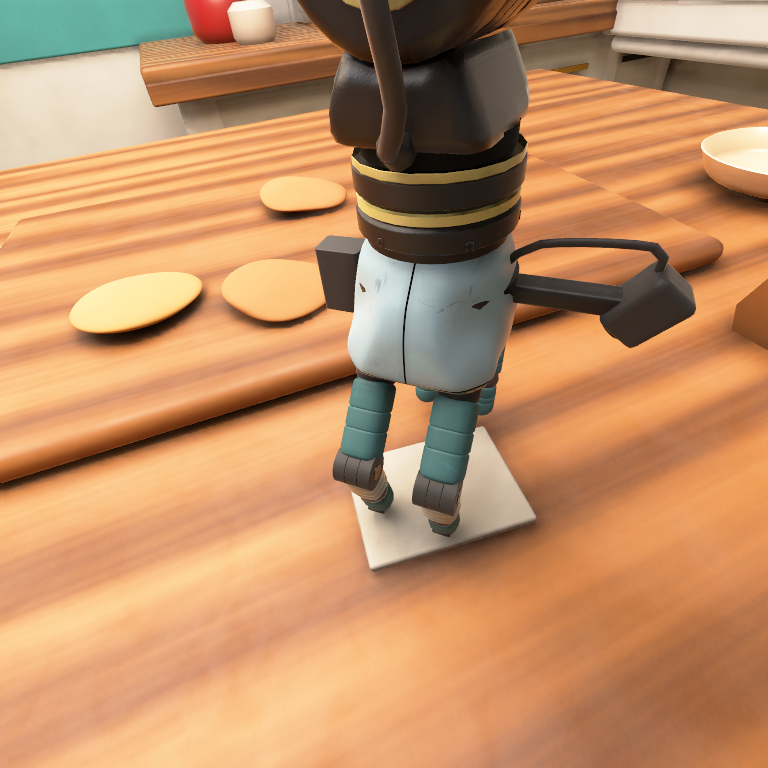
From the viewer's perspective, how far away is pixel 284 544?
0.778 ft

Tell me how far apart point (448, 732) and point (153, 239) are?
53.0cm

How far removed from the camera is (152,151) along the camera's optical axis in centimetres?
85.3

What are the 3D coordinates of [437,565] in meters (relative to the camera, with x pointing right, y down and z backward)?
(0.028, 0.095, -0.222)

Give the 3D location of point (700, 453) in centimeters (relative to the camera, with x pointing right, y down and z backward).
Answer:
(19.3, 4.2, -25.8)

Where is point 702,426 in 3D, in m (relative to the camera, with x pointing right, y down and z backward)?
(0.205, 0.027, -0.272)

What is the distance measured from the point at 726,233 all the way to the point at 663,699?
462mm

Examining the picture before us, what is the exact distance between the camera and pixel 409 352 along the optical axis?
6.08 inches

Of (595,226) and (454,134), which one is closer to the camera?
(454,134)

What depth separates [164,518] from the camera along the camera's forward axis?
0.836ft

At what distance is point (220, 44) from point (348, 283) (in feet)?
6.266

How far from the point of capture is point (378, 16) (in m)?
0.087

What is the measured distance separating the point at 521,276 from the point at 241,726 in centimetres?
22.1

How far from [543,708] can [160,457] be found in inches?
10.26

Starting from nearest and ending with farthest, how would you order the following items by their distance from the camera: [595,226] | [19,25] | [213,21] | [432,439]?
[432,439] → [595,226] → [213,21] → [19,25]

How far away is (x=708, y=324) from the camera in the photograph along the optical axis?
13.46 inches

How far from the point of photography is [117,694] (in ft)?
0.631

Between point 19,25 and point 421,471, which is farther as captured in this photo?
point 19,25

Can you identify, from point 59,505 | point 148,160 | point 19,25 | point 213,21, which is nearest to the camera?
point 59,505

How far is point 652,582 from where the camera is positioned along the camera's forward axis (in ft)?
0.683

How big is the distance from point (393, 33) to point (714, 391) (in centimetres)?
31.3

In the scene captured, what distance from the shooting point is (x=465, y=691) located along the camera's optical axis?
18.3cm

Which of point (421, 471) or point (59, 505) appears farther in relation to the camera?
point (59, 505)
